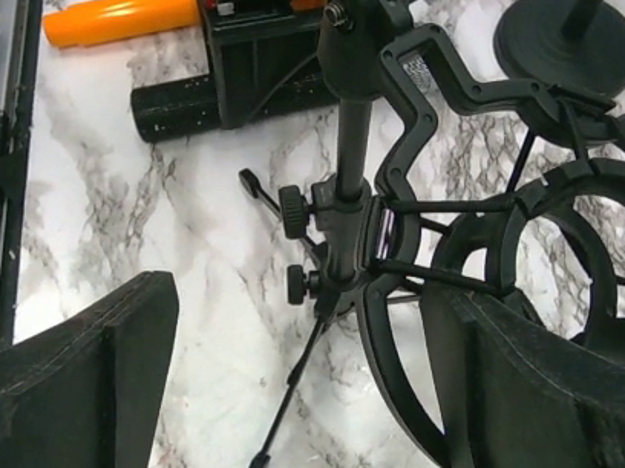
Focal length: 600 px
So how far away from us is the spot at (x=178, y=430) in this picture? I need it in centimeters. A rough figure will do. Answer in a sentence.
From the viewpoint of this photo, the spot at (x=178, y=430) is 35 centimeters away.
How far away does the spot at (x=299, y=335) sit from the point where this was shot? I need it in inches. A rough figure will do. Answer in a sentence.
The distance between the lens and the spot at (x=299, y=335) is 15 inches.
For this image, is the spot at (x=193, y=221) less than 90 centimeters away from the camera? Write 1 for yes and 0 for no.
1
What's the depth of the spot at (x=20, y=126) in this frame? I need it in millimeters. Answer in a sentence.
The spot at (x=20, y=126) appears at a camera distance of 443 millimeters.
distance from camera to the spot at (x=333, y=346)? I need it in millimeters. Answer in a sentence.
Looking through the camera, the spot at (x=333, y=346) is about 370 millimeters away.
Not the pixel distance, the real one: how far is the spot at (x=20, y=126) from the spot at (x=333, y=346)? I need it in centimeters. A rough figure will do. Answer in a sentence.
The real-world distance between the spot at (x=20, y=126) and the spot at (x=333, y=346) is approximately 28 centimeters.
